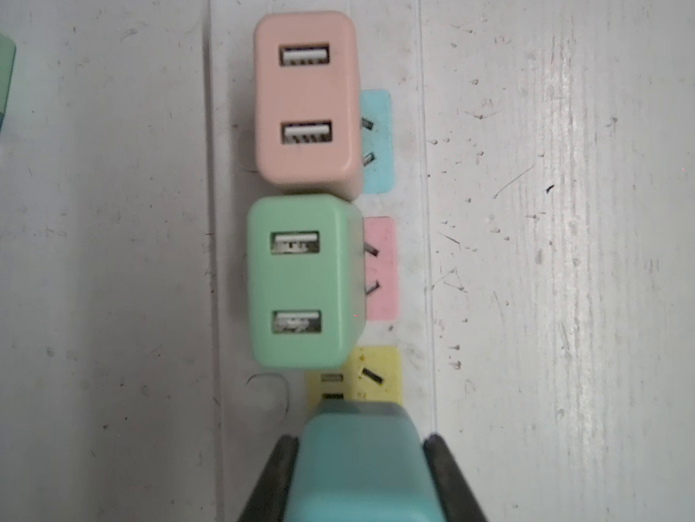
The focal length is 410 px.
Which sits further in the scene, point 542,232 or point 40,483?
point 40,483

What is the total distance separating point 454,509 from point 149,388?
0.161 m

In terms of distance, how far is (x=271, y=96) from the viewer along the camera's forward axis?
0.322 ft

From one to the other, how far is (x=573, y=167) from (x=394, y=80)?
83 mm

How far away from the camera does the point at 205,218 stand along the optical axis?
0.184 meters

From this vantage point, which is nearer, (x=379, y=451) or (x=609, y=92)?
(x=379, y=451)

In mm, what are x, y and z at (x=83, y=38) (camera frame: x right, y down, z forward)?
(-121, -96, 184)

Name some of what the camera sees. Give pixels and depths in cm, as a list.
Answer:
- teal charger plug (363, 489): 7.1 cm
- yellow socket (375, 376): 14.9 cm

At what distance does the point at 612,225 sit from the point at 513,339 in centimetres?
5.9

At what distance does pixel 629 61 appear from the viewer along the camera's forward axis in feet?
0.514

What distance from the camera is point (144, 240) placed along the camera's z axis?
0.189 meters

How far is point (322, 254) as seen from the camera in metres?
0.102

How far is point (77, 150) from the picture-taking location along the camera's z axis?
0.189 metres

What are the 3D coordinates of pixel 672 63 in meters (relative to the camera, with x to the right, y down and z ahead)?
(0.131, -0.074, 0.155)

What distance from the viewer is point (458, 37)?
0.537 ft

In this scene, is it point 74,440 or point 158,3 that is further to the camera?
point 74,440

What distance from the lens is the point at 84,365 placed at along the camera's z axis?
0.197 m

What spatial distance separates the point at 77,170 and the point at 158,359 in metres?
0.089
